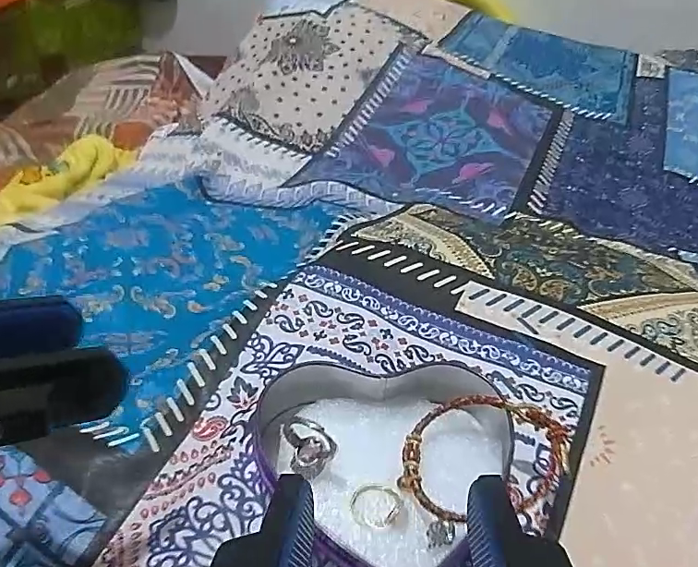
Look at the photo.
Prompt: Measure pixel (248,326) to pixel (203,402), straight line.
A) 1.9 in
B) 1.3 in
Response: A) 1.9 in

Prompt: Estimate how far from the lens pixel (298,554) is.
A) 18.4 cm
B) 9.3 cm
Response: B) 9.3 cm

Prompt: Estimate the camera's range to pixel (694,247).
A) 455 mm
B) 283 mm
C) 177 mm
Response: A) 455 mm

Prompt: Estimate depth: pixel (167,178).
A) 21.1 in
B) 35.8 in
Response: A) 21.1 in

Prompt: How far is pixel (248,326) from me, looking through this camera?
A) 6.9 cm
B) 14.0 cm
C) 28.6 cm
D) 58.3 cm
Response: C) 28.6 cm

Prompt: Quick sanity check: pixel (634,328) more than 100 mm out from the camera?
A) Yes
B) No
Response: A) Yes

